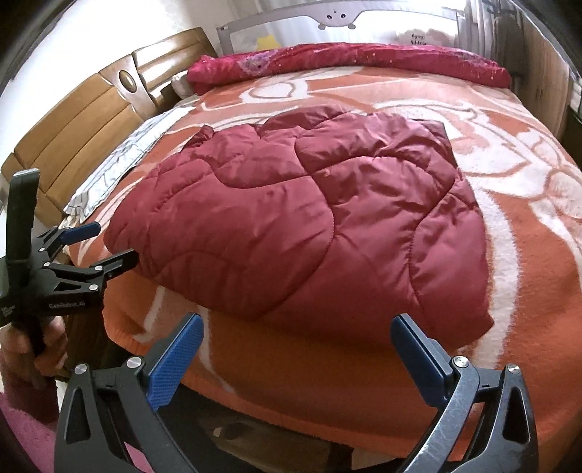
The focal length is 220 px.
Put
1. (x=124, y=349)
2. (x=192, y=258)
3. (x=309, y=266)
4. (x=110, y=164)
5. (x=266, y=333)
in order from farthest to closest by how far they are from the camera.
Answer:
(x=110, y=164), (x=124, y=349), (x=266, y=333), (x=192, y=258), (x=309, y=266)

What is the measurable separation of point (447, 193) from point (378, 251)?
0.370 ft

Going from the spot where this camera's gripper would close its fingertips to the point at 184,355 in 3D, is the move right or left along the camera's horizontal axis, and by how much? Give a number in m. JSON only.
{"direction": "left", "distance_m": 0.051}

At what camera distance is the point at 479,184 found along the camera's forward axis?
259 millimetres

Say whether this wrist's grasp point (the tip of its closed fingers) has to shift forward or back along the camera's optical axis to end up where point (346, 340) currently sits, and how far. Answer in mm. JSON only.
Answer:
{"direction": "forward", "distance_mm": 27}

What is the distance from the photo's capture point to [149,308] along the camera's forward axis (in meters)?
0.298

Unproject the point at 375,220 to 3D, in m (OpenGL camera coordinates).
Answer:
(0.063, 0.022, -0.164)

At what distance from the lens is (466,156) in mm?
302

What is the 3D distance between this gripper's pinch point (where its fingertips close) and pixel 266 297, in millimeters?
44

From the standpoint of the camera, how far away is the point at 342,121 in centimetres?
25.0

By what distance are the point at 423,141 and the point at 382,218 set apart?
139mm

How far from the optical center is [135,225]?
0.773 feet

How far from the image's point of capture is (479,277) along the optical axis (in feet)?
0.414

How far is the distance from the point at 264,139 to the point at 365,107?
38.4 centimetres

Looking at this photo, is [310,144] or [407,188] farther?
[310,144]

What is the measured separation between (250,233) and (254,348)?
0.129 metres

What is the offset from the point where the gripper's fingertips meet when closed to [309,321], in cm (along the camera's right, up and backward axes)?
(1.0, -1.7, -3.1)

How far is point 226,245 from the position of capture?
7.09 inches

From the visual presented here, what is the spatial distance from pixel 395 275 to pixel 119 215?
37.2cm

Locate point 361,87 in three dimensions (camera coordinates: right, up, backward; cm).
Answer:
(21.9, 53.0, -56.8)

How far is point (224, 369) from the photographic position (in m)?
0.230

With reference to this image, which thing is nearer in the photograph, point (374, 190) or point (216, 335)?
point (374, 190)

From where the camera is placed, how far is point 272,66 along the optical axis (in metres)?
0.844

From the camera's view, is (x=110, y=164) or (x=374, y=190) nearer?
(x=374, y=190)

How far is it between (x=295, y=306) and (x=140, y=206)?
26.5cm

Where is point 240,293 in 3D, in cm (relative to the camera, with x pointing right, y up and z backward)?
(-4.3, -3.5, -17.5)

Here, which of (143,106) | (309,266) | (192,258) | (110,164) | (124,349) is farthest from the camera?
(143,106)
